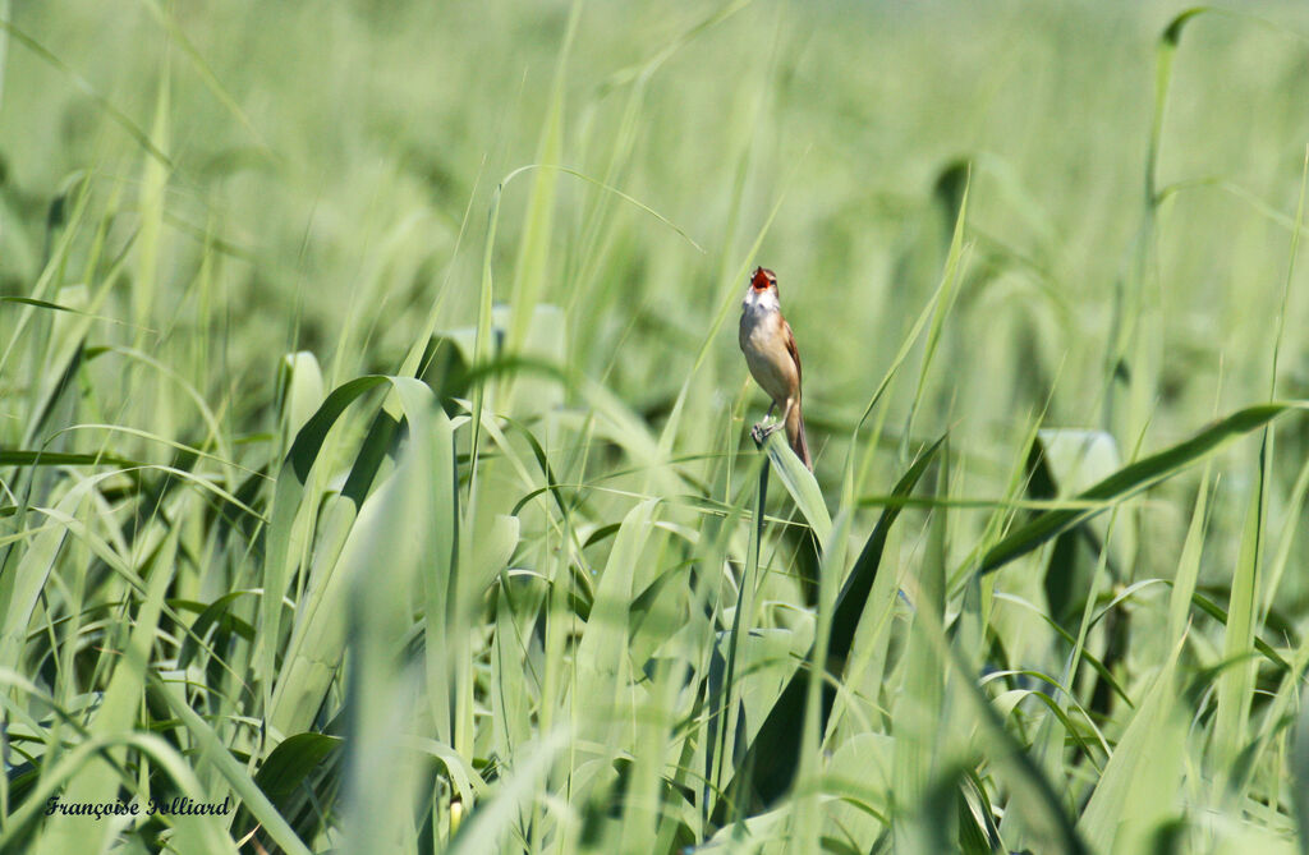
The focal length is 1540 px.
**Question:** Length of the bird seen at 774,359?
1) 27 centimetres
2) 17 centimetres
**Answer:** 2)

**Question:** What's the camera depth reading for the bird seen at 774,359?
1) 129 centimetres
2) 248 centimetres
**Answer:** 1)

